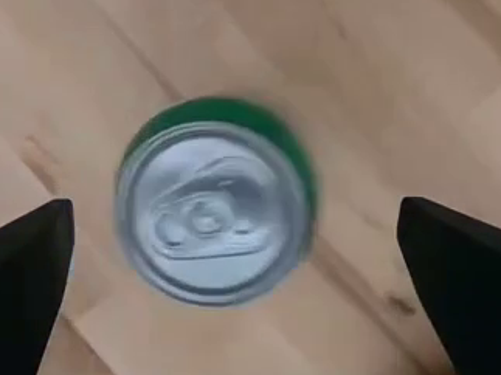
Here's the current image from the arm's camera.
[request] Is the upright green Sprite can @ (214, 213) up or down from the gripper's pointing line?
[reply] Down.
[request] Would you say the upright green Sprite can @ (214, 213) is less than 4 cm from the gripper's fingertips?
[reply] No.
